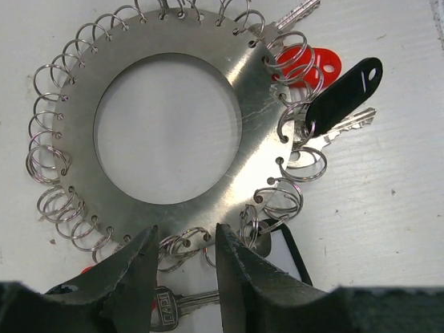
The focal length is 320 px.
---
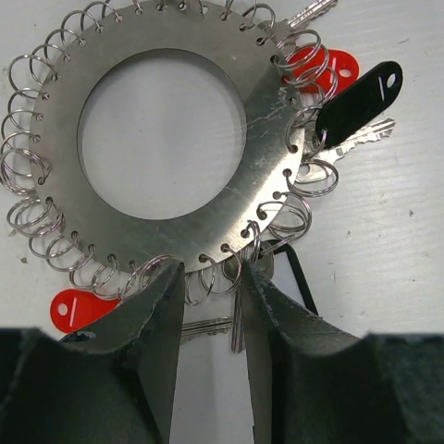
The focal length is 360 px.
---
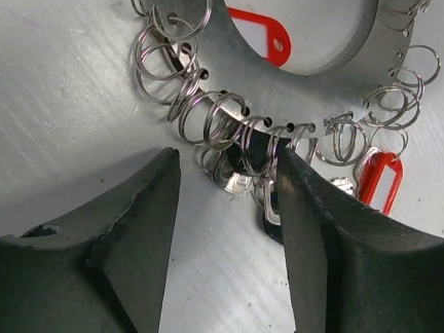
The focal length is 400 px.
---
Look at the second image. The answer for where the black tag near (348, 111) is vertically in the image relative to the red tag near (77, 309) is up.
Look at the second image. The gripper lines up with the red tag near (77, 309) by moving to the left.
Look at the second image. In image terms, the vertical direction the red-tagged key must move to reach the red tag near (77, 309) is down.
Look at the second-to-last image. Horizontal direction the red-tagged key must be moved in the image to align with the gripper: left.
